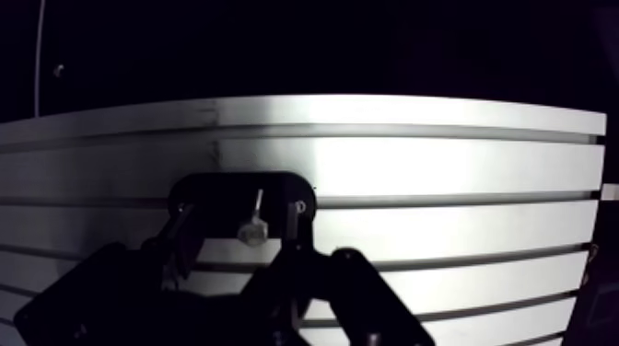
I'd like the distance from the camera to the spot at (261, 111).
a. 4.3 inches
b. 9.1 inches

b

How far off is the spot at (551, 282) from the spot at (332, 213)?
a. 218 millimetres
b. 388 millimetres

a

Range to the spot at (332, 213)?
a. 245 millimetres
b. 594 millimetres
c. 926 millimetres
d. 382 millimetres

a

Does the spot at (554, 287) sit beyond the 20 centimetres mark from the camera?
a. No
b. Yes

b

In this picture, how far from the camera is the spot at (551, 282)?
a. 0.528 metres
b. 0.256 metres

b

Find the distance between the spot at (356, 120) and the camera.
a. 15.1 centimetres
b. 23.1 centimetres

b

